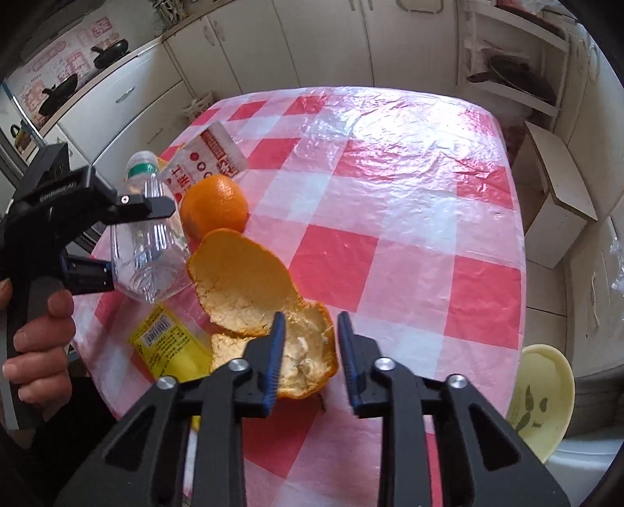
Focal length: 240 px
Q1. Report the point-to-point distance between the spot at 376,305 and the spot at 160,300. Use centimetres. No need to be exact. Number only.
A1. 17

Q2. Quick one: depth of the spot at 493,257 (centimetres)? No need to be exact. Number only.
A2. 13

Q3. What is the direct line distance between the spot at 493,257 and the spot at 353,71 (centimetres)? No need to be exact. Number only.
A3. 107

